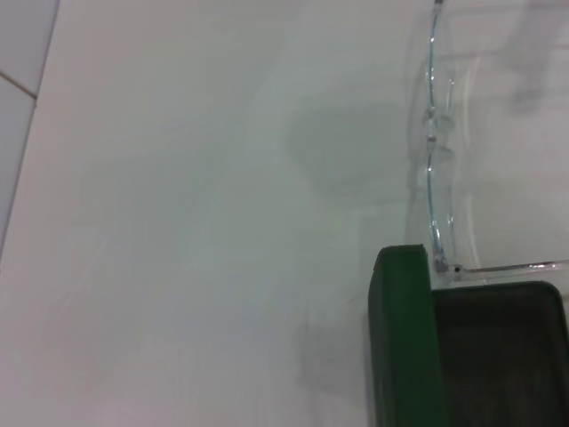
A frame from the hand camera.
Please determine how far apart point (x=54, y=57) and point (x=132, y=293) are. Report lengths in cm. approx 22.0 centimetres
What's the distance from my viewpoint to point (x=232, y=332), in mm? Depth: 296 millimetres.
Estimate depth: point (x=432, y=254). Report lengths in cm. Roughly 26.8 centimetres.
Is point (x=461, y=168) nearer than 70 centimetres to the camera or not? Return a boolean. true
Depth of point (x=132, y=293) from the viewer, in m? That's 0.330 metres.
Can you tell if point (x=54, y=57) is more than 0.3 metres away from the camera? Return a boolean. true
